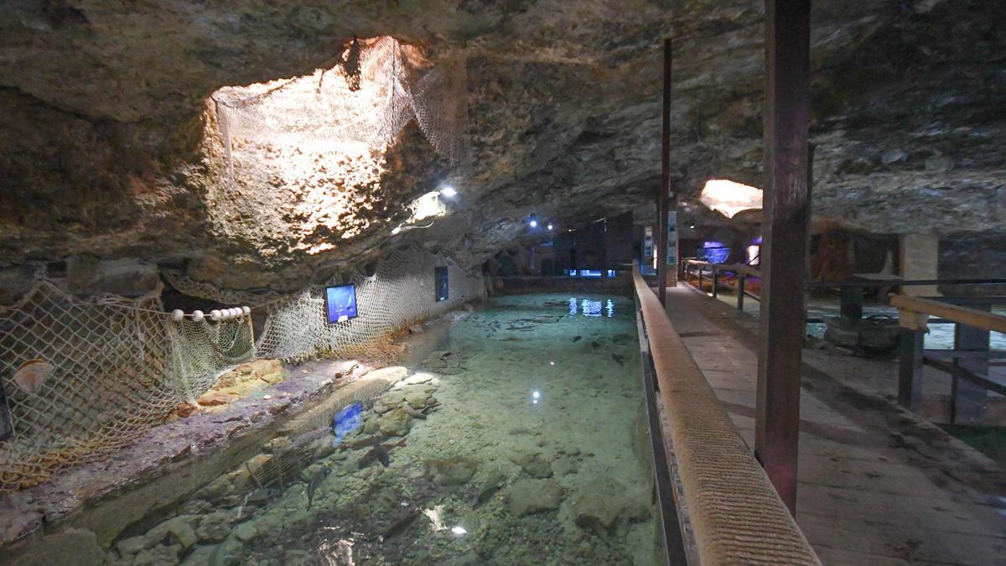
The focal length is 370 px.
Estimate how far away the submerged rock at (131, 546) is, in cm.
298.6
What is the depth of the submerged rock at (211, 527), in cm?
322.3
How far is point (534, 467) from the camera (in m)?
4.09
